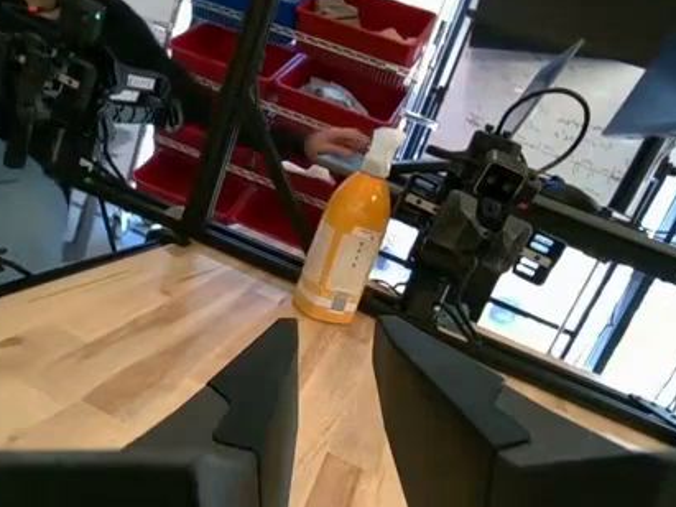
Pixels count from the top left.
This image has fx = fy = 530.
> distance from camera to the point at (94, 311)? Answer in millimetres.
472 millimetres
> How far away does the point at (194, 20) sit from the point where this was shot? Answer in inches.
94.1 inches
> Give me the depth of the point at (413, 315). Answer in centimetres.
75.9 centimetres
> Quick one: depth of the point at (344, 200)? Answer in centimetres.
65.3 centimetres
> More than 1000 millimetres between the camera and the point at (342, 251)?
no
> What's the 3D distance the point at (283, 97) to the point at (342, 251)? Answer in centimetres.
179.1 centimetres
